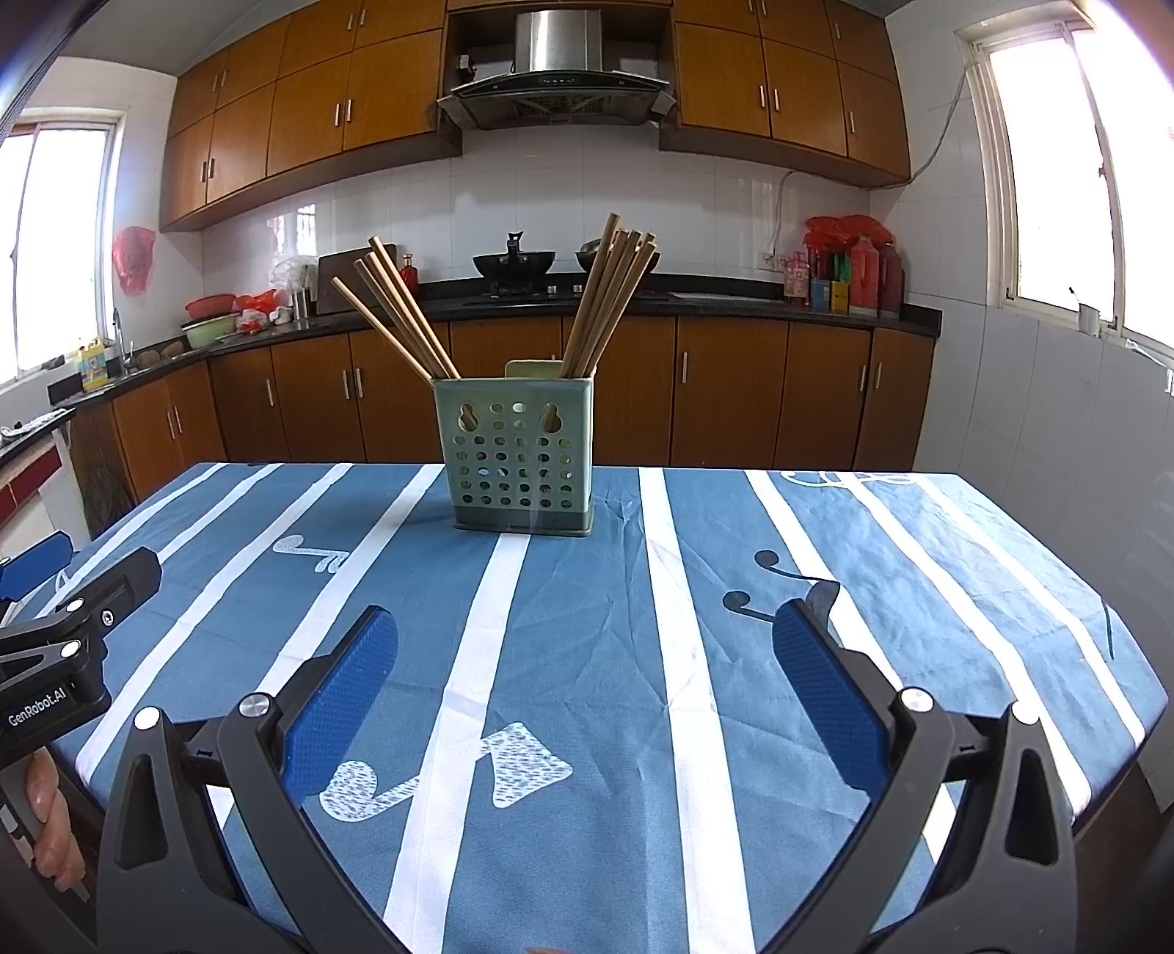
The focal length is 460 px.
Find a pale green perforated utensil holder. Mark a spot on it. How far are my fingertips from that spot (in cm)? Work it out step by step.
Where the fingertips would meet: pixel (590, 602), depth ≈ 12.9 cm
Pale green perforated utensil holder: pixel (515, 435), depth ≈ 36.3 cm
Forward = object depth - fingertip depth = 36.3 - 12.9 = 23.4 cm
Right of the fingertips ≈ -5.9 cm
Down from the fingertips ≈ -7.0 cm
Total distance = √(forward² + right² + down²) = √(23.4² + (-5.9)² + (-7.0)²) = 25.1 cm
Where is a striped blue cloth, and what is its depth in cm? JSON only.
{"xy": [588, 756], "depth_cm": 20.2}
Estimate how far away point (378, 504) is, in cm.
44.6
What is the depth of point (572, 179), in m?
1.658
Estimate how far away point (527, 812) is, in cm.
17.1
